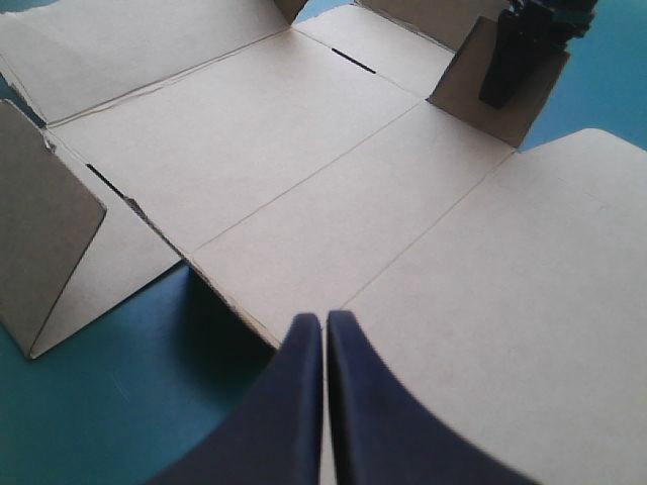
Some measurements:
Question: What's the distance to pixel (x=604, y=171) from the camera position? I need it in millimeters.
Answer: Around 436 mm

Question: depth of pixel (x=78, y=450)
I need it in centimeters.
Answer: Around 25.3 cm

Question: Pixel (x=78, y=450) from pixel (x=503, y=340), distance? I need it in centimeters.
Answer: Around 24.8 cm

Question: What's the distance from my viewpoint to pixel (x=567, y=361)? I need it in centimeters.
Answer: Around 30.9 cm

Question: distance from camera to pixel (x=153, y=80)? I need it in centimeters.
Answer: Around 47.2 cm

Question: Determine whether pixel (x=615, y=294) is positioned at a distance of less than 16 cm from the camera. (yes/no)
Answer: No

